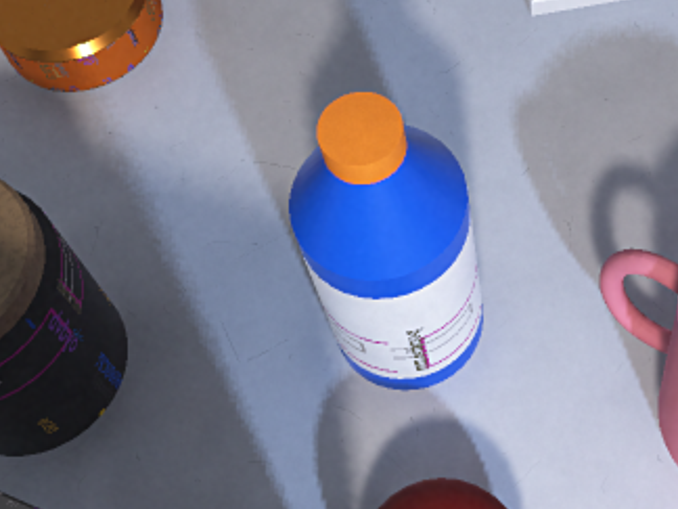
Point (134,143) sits 654 mm from the camera.
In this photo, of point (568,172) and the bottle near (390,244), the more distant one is point (568,172).
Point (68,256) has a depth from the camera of 531 mm.
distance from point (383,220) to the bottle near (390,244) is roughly 10 mm
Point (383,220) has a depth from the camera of 457 mm.
